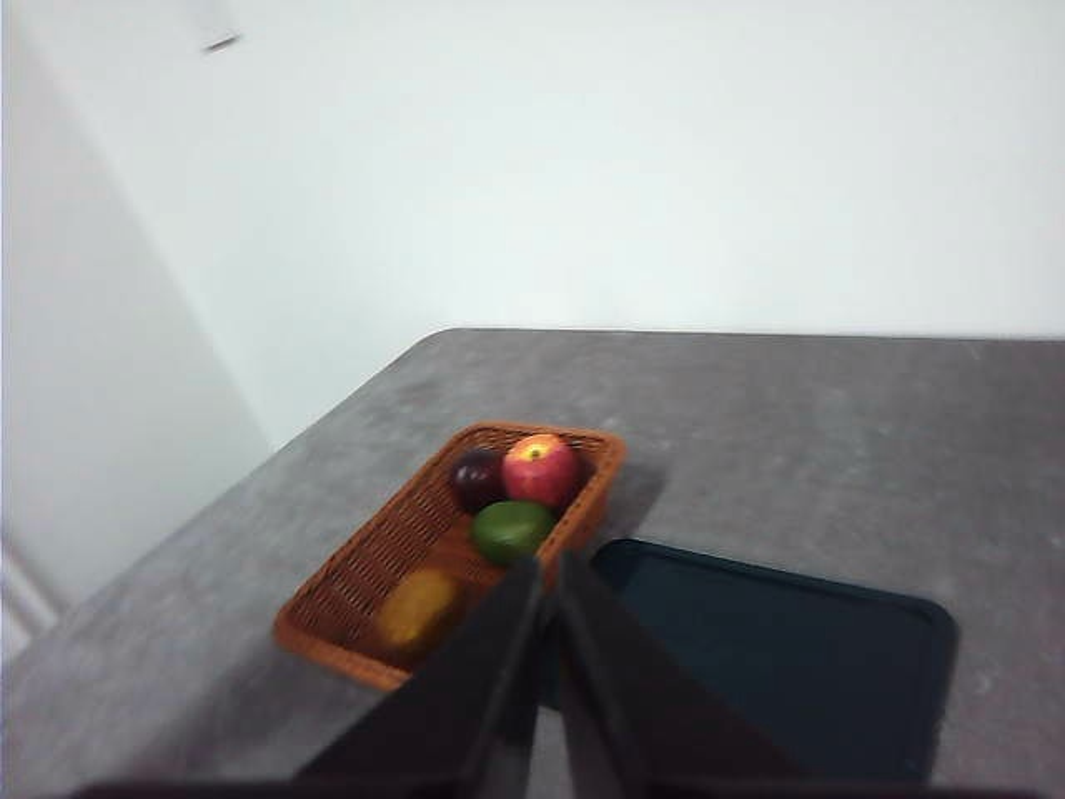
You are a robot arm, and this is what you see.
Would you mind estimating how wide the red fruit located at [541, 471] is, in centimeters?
6.9 cm
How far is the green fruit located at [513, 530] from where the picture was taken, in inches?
23.9 in
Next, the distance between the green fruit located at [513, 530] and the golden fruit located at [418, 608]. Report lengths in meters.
0.097 m
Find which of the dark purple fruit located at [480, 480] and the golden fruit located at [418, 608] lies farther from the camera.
the dark purple fruit
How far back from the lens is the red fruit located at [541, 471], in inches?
25.1 in
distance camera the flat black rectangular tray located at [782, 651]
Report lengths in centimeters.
50.5 cm
